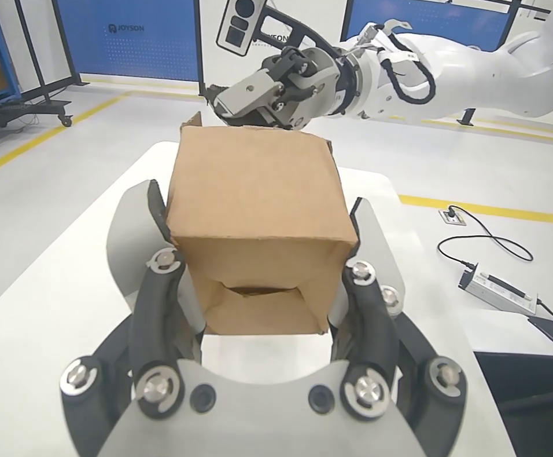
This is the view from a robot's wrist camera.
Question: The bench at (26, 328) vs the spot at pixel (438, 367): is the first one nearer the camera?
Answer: No.

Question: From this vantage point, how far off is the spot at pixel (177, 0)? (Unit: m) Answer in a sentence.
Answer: I'd estimate 2.36 meters.

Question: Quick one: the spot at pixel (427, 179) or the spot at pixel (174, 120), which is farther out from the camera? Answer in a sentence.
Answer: I'd go with the spot at pixel (174, 120).

